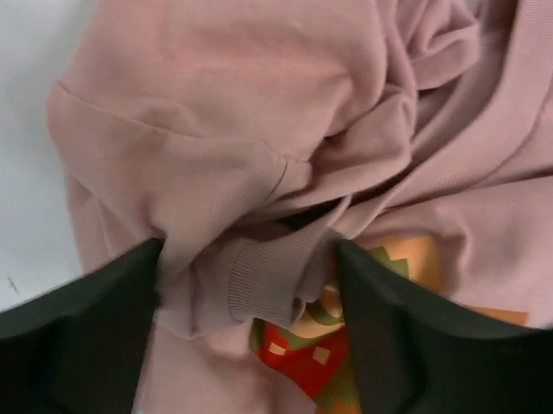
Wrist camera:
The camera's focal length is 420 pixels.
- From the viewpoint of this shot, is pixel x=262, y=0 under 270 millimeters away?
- Yes
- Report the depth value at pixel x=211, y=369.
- 169 millimeters
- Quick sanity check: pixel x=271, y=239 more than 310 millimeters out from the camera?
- No
